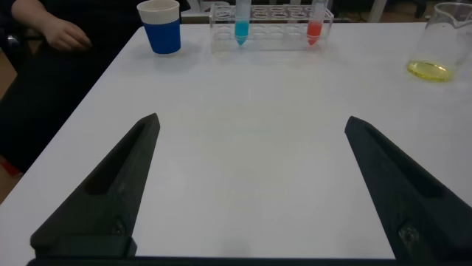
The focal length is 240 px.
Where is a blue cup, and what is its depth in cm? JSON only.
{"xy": [159, 13], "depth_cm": 41.9}
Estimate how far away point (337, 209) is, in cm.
24.7
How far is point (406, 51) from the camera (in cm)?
50.3
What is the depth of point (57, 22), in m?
0.71
